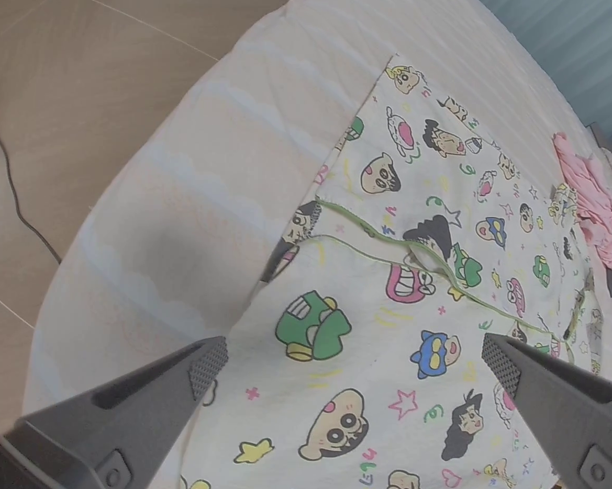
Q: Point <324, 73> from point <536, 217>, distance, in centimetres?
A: about 37.5 centimetres
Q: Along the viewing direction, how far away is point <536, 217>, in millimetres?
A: about 325 millimetres
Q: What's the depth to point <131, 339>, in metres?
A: about 0.138 metres
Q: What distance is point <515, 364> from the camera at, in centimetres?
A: about 6.4 centimetres
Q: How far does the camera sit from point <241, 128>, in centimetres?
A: about 19.4 centimetres
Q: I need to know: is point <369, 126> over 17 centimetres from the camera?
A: yep
